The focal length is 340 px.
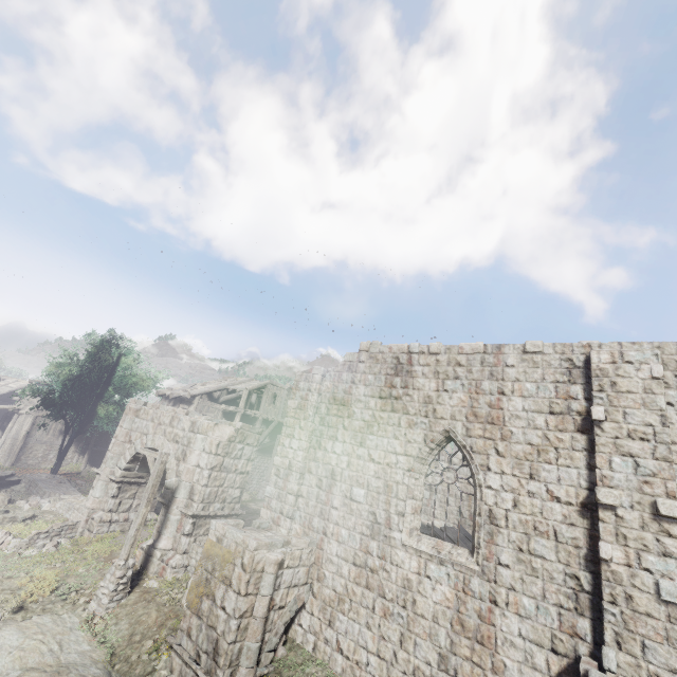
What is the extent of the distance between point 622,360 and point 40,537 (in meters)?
22.0

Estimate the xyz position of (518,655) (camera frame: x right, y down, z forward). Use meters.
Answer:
(3.91, 6.87, 7.34)

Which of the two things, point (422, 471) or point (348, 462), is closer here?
point (422, 471)

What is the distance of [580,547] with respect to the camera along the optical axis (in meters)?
7.46

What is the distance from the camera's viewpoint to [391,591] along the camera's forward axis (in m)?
9.16

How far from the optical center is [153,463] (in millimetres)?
12828

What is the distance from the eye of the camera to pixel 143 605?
11.1 metres

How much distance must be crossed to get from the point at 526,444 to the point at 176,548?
1318 cm

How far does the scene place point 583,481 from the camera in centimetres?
786

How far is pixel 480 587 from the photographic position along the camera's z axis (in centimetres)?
817

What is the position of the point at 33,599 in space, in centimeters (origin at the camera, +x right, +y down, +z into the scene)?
(-1000, 855, 1109)

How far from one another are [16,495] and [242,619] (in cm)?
2192

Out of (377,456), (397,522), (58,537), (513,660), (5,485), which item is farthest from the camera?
(5,485)

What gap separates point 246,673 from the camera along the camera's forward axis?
27.5ft

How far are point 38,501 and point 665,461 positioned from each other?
93.1 ft

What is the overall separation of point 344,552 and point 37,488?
22641mm

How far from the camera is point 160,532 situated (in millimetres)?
13492

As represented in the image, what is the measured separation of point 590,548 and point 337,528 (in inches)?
259

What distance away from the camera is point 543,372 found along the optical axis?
9.20m

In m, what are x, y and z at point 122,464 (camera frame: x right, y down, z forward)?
(-10.51, 6.14, 16.45)

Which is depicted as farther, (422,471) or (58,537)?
(58,537)

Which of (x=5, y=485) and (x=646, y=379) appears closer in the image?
(x=646, y=379)

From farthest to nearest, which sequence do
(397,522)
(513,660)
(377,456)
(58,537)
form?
(58,537) > (377,456) > (397,522) > (513,660)
